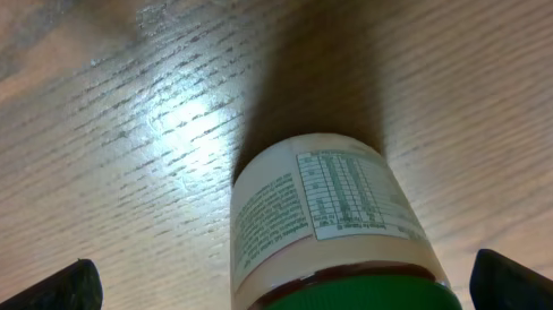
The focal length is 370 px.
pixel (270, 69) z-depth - 0.12 metres
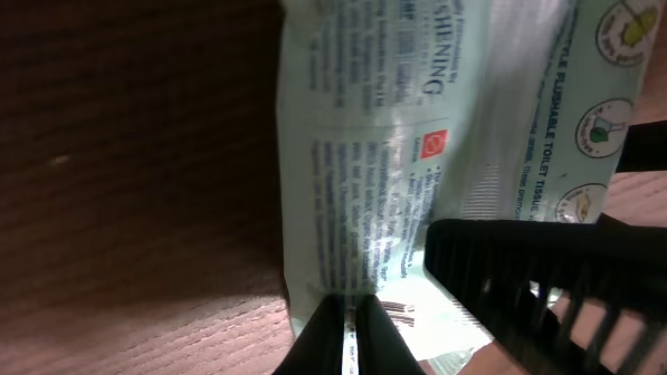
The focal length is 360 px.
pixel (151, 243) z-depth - 0.08 metres
